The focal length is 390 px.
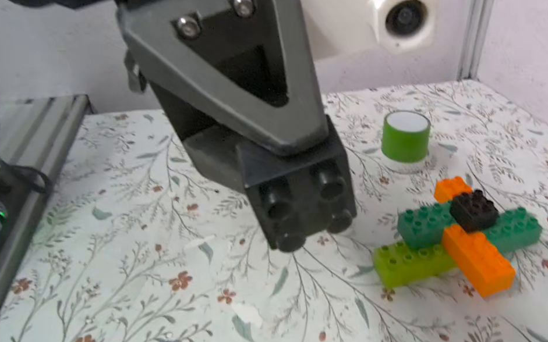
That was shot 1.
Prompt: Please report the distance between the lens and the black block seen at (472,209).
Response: About 33.9 cm.

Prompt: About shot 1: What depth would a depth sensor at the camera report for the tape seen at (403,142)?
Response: About 47.2 cm.

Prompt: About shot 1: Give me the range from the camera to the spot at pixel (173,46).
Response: About 13.5 cm.

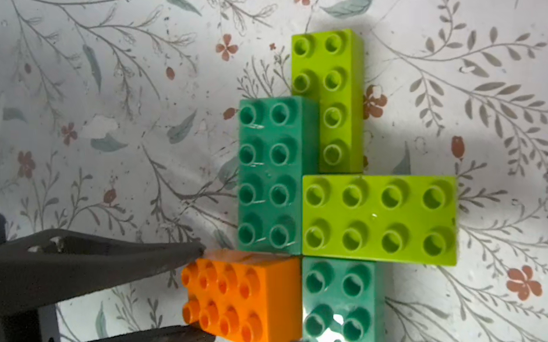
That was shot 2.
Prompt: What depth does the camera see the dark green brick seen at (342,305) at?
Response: About 16.5 cm.

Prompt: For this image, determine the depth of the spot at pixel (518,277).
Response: About 15.7 cm.

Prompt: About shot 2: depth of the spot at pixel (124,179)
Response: About 27.7 cm.

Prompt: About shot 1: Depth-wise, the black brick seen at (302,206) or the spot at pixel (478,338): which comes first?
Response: The black brick seen at (302,206).

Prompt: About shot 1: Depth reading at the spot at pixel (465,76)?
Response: About 79.7 cm.

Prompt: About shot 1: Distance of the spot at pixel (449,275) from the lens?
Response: About 35.8 cm.

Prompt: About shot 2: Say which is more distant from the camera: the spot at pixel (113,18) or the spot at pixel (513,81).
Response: The spot at pixel (113,18).

